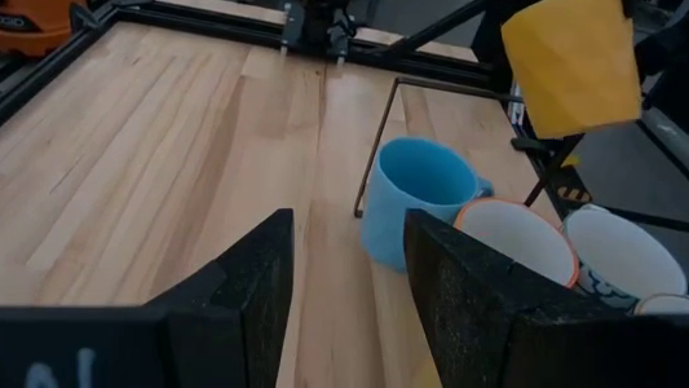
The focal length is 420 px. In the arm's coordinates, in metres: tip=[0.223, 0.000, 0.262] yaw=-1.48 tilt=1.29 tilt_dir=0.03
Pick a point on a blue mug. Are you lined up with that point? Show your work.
Blue mug: pixel (423, 179)
Where the gripper would land if lowered straight down: below the picture
Gap right in the picture ≈ 0.123 m
Gap up in the picture ≈ 0.245 m
Picture right, in the arm's axes = (cos(yaw), sin(yaw)) = (cos(-1.48), sin(-1.48)) = (0.091, -0.996)
Picture up, in the arm's axes = (-sin(yaw), cos(yaw)) = (0.996, 0.091)
Move = gap right × picture right + gap up × picture up = 0.123 × (0.091, -0.996) + 0.245 × (0.996, 0.091) = (0.255, -0.100) m
Goal = tip + move = (0.223, 0.000) + (0.255, -0.100) = (0.478, -0.100) m
Distance to move = √(0.255² + (-0.100)²) = 0.274 m
Lined up (within 0.02 m)? 0.274 ≥ 0.02, so no
